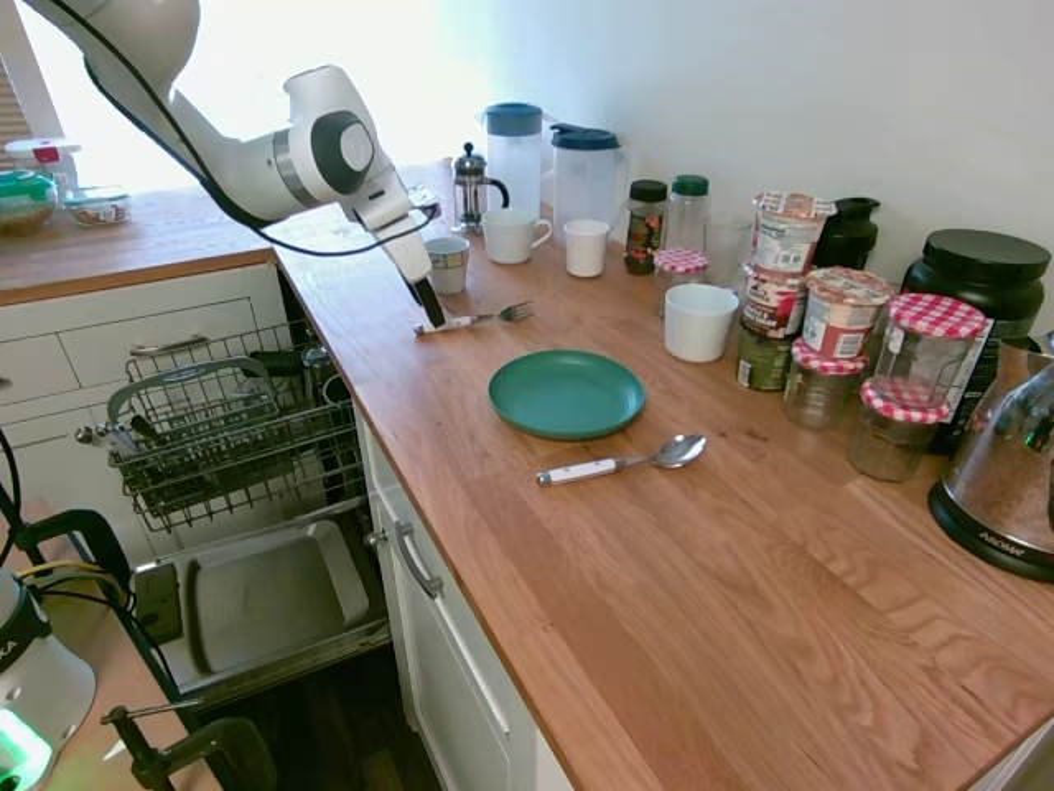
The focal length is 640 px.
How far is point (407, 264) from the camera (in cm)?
79.7
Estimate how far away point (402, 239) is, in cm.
78.4
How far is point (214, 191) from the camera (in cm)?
71.0
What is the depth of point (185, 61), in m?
0.55
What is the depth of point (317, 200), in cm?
71.2
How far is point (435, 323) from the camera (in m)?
0.91
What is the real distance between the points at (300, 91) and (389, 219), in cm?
16.5
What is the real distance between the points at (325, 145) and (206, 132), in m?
0.13
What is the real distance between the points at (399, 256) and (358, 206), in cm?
7.8
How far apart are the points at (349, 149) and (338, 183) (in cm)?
4.2
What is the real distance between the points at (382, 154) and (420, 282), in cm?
16.5
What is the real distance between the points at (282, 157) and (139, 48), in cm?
18.1
